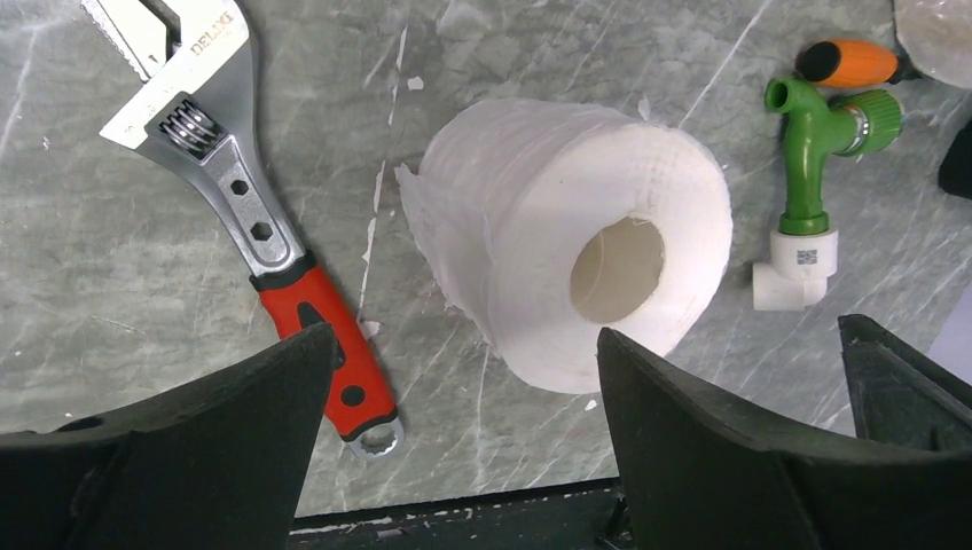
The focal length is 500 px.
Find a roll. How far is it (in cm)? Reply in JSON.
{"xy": [565, 197], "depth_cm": 15.4}
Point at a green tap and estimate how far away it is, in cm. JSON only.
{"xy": [852, 126], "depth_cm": 29.4}
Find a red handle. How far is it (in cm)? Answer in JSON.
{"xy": [302, 298], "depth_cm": 22.6}
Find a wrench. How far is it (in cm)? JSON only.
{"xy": [183, 123], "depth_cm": 18.5}
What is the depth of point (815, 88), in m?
0.290
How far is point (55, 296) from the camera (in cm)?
20.3
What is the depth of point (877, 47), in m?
0.289
